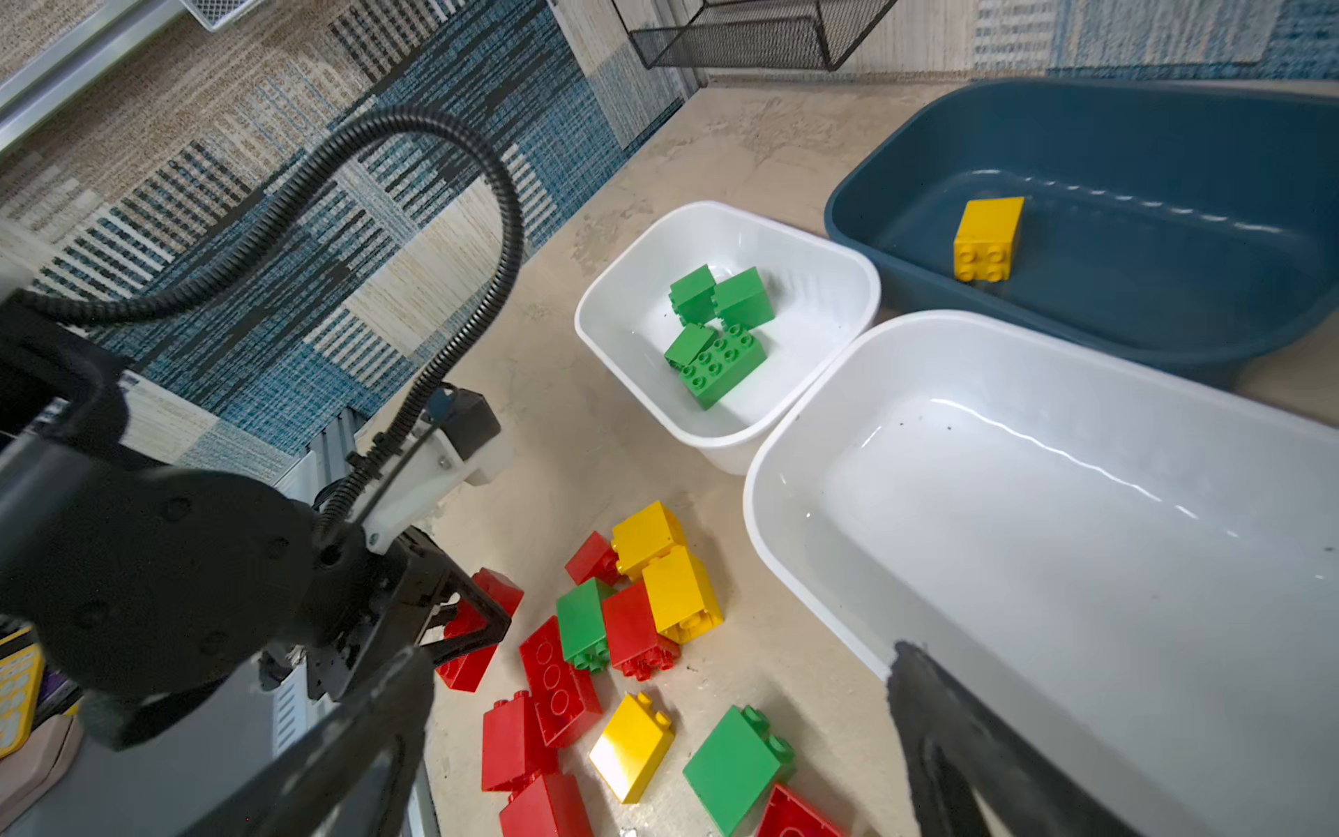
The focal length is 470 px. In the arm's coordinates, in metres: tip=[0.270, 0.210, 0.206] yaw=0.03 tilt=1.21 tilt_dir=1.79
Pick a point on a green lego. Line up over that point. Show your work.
Green lego: pixel (741, 759)
Spot straight below the gripper: (834, 768)
Offset right in the image ≈ -0.037 m
Offset up in the image ≈ 0.003 m
Image right, in the arm's axes = (cos(yaw), sin(yaw)) = (cos(0.03), sin(0.03)) = (1.000, 0.030)
Image up, in the arm's axes = (-sin(yaw), cos(yaw)) = (-0.030, 1.000)
Move = offset right · image right + offset up · image up = -0.037 · (1.000, 0.030) + 0.003 · (-0.030, 1.000) = (-0.037, 0.002) m
New position = tip + move = (0.270, 0.210) + (-0.037, 0.002) = (0.233, 0.212) m
Distance to move = √((-0.037)² + 0.002²) = 0.037 m
Lined up to begin with (within 0.02 m)? 0.037 ≥ 0.02, so no
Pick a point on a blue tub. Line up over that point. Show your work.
Blue tub: pixel (1178, 184)
Spot straight below the gripper: (834, 768)
Offset right in the image ≈ 0.266 m
Offset up in the image ≈ 0.250 m
Image right, in the arm's axes = (cos(yaw), sin(yaw)) = (cos(0.03), sin(0.03)) = (1.000, 0.030)
Image up, in the arm's axes = (-sin(yaw), cos(yaw)) = (-0.030, 1.000)
Move = offset right · image right + offset up · image up = 0.266 · (1.000, 0.030) + 0.250 · (-0.030, 1.000) = (0.259, 0.258) m
New position = tip + move = (0.270, 0.210) + (0.259, 0.258) = (0.529, 0.468) m
Distance to move = √(0.259² + 0.258²) = 0.366 m
Lined up to begin with (within 0.02 m)? 0.366 ≥ 0.02, so no
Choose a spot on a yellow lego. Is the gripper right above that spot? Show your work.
Yellow lego: pixel (987, 231)
Spot straight below the gripper: (834, 768)
Offset right in the image ≈ 0.169 m
Offset up in the image ≈ 0.259 m
Image right, in the arm's axes = (cos(yaw), sin(yaw)) = (cos(0.03), sin(0.03)) = (1.000, 0.030)
Image up, in the arm's axes = (-sin(yaw), cos(yaw)) = (-0.030, 1.000)
Move = offset right · image right + offset up · image up = 0.169 · (1.000, 0.030) + 0.259 · (-0.030, 1.000) = (0.161, 0.264) m
New position = tip + move = (0.270, 0.210) + (0.161, 0.264) = (0.431, 0.474) m
Distance to move = √(0.161² + 0.264²) = 0.309 m
Lined up (within 0.02 m)? 0.309 ≥ 0.02, so no
